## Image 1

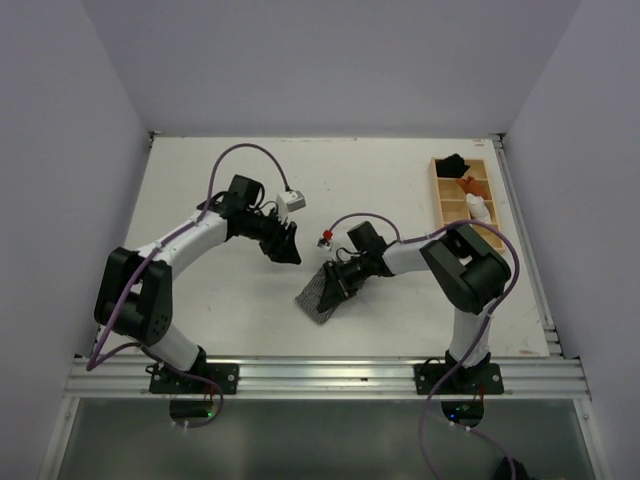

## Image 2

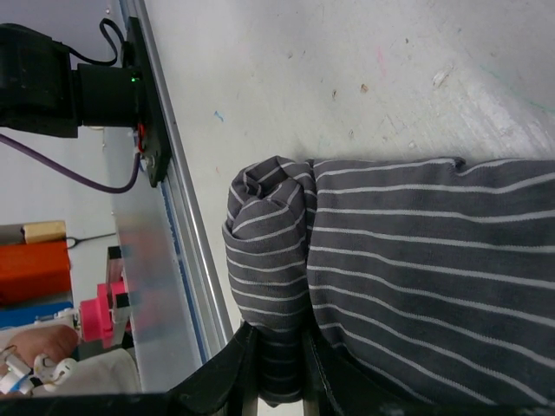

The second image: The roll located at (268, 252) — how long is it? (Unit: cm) 8.3
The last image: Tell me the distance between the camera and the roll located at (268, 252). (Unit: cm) 11.2
